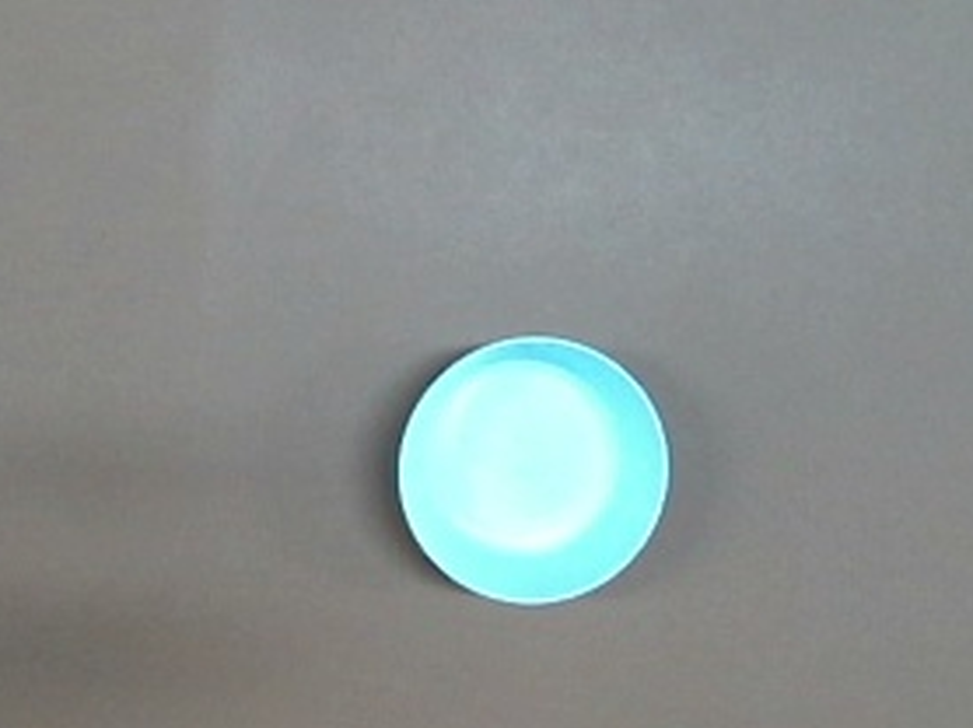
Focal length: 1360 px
Q1. Any idea how wide the blue bowl at (533, 460) is? (in inches) No need to be exact. Leave out the unit.
A1. 5

Q2. From where this photo was taken, how far away is the blue bowl at (533, 460)? (in inches) No need to be exact. Leave out the unit.
A2. 25

